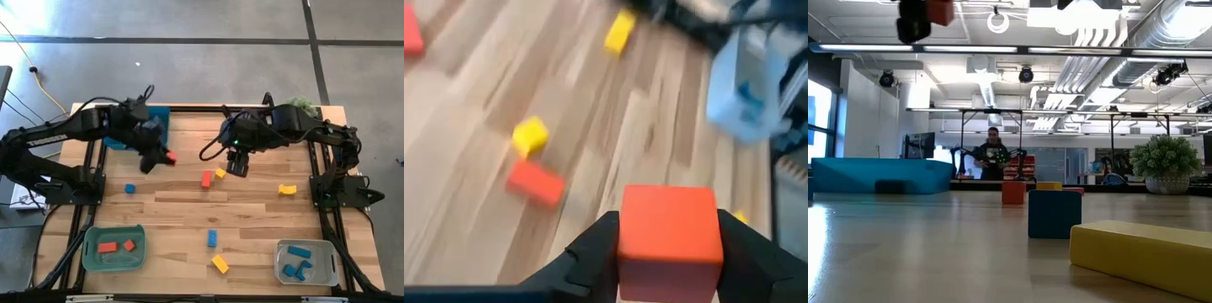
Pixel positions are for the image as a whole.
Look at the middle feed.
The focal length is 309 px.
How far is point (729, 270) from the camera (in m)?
0.081
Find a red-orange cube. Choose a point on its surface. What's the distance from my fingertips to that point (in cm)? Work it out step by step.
Where the fingertips would meet: at (664, 227), depth ≈ 11.0 cm
Red-orange cube: at (669, 236), depth ≈ 9.3 cm
Ahead = object depth − fingertip depth = 9.3 − 11.0 = -1.7 cm
Right of the fingertips ≈ 0.0 cm
Down from the fingertips ≈ 0.0 cm
Total distance = √(ahead² + right² + down²) = √((-1.7)² + 0.0² + 0.0²) = 1.7 cm
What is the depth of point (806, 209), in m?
2.097
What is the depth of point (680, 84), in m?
0.582
